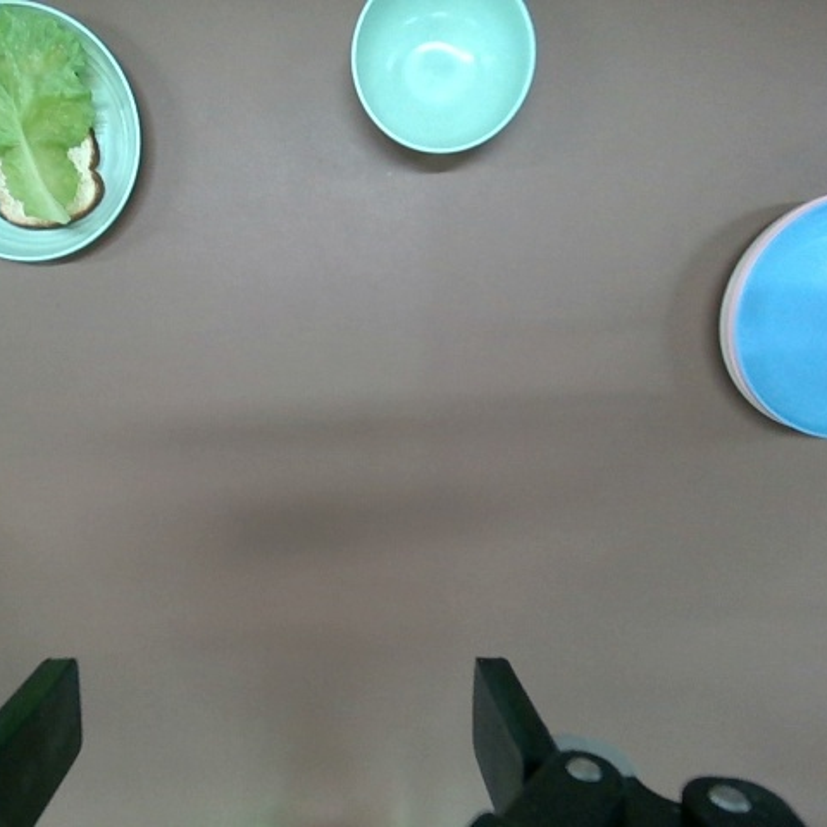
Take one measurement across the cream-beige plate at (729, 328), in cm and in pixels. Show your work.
Real size ≈ 18.0 cm
Opposite edges: (792, 211), (792, 428)
Size in pixels = 428 − 211 = 217 px
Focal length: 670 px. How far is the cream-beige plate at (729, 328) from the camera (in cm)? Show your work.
Depth = focal length × real size ÷ size in pixels = 670 × 18.0 ÷ 217 = 55.6 cm
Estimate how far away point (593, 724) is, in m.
0.658
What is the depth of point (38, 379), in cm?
60.5
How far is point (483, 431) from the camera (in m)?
0.601
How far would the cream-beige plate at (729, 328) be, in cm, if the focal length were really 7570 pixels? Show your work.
Depth = focal length × real size ÷ size in pixels = 7570 × 18.0 ÷ 217 = 627.9 cm
